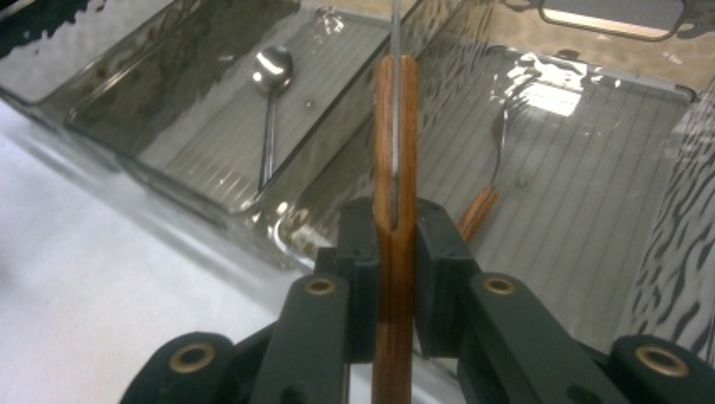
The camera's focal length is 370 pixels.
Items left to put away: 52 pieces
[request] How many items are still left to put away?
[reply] 52 pieces
[request] Pixel 547,73 is how far from the camera in millimetres?
[reply] 284 mm
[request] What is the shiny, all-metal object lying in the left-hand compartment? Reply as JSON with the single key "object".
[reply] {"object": "spoon"}
[request] Find the depth of pixel 309,115. Give it in millimetres.
[reply] 297 mm
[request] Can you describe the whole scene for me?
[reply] A dark gripper holds a wooden-handled utensil upright in front of two see-through, rippled plastic bins. A metal utensil lies in the left bin and one with a wooden handle lies in the right bin. The bins sit on a pale surface.
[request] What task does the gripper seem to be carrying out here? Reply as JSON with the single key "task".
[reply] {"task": "sorting cutlery into bins"}
